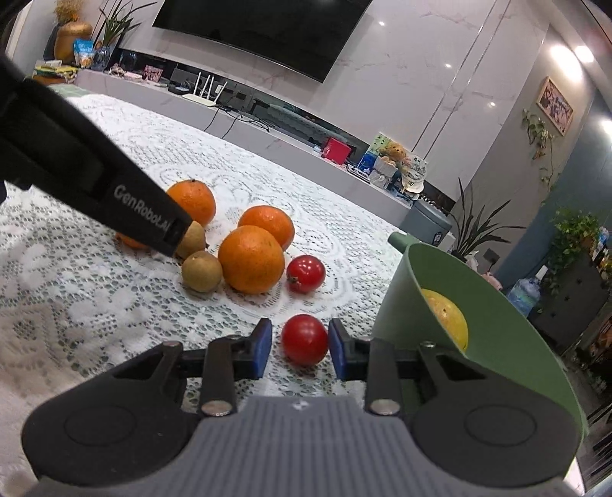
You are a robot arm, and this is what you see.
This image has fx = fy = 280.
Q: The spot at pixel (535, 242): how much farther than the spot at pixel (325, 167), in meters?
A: 0.37 metres.
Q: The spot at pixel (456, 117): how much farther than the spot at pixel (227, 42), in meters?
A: 0.23 metres.
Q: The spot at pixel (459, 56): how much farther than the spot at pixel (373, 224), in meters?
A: 0.82 metres.
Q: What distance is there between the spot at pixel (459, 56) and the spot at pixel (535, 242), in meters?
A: 1.66 metres.
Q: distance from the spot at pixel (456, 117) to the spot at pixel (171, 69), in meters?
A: 1.94 metres.
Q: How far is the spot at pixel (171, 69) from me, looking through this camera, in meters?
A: 1.49 metres.
